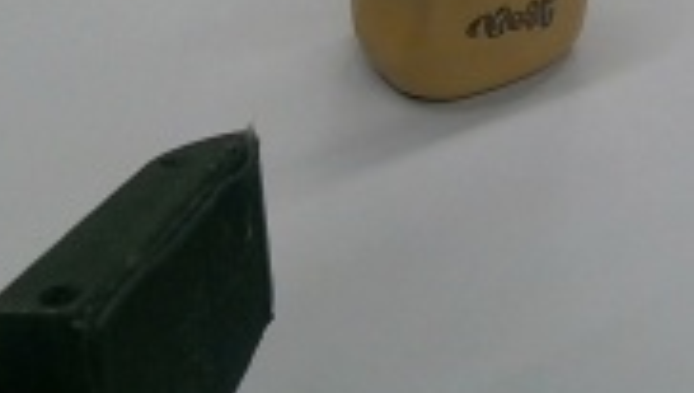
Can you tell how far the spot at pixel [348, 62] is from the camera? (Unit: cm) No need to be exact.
That's 31 centimetres.
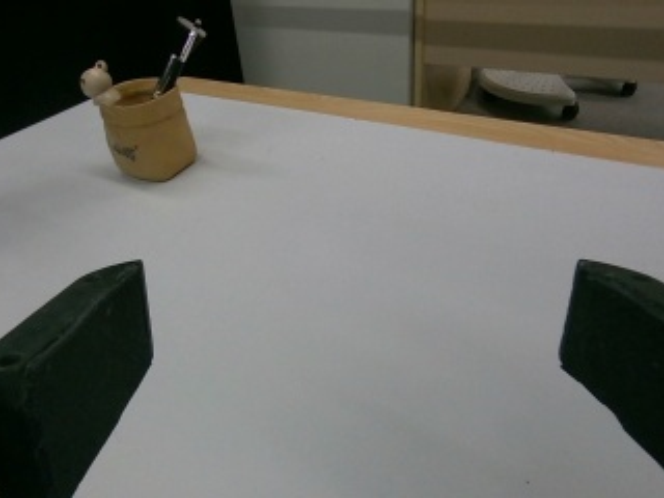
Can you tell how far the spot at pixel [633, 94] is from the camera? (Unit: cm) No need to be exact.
That's 188 centimetres.
